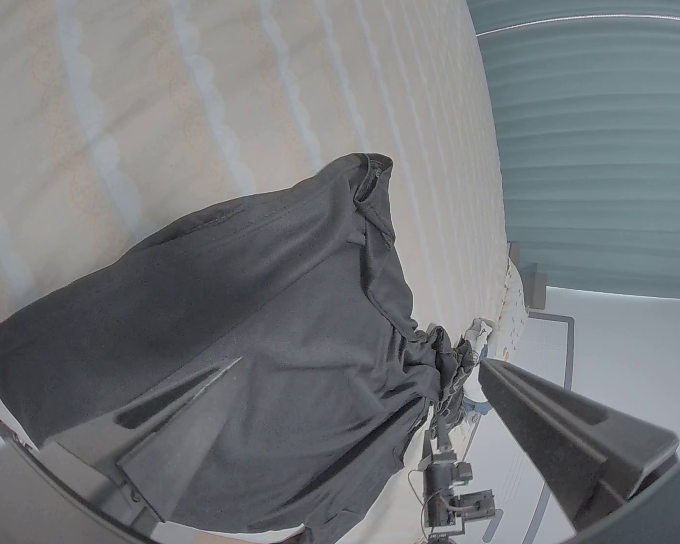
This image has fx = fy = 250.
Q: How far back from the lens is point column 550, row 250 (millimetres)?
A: ~1364 millimetres.
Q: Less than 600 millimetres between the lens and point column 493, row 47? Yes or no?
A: No.
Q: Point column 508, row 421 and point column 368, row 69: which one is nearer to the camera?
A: Point column 508, row 421.
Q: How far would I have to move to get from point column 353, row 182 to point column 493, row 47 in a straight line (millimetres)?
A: ~1430 millimetres.
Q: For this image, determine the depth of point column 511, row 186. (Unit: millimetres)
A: ~1277 millimetres.
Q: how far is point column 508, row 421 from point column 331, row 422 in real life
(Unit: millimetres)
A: ~240 millimetres.
